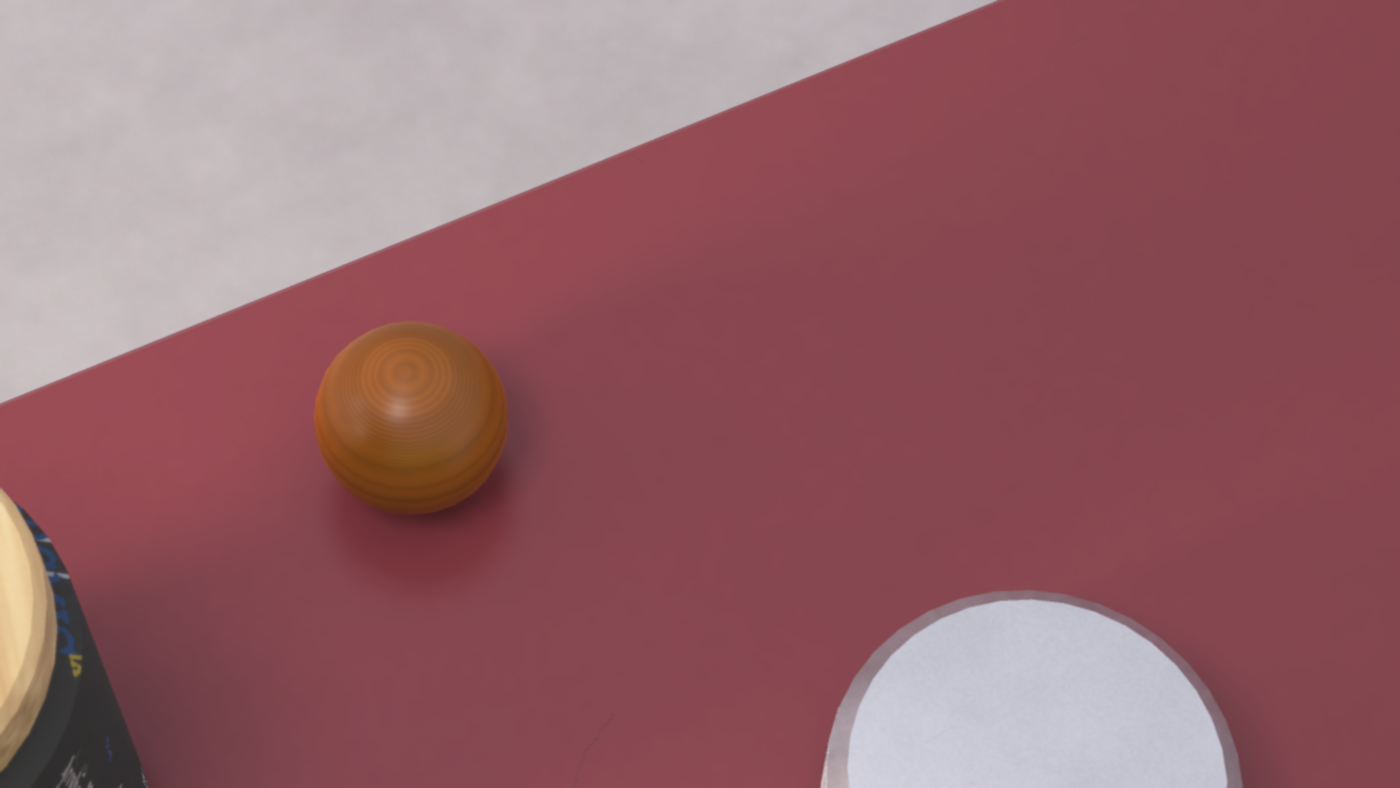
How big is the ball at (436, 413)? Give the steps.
Physical span ≈ 4.1 cm
Edges: (316, 431), (506, 404)
Span in the image = √((506 − 316)² + (431 − 404)²) = 192 px
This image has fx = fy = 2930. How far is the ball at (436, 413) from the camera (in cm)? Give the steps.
Depth = focal length × physical span / span in the image = 2930 × 4.1 / 192 = 62.6 cm
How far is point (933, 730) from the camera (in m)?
0.597
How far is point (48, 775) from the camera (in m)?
0.521
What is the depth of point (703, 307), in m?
0.683
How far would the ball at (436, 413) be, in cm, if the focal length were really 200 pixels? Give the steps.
Depth = focal length × physical span / span in the image = 200 × 4.1 / 192 = 4.3 cm
